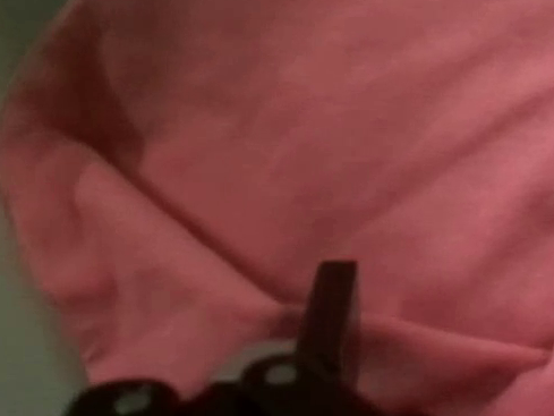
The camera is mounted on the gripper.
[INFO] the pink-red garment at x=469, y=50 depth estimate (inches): 7
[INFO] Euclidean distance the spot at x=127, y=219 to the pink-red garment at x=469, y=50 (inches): 3
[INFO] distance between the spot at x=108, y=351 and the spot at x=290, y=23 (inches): 3
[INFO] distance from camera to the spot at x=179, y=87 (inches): 7
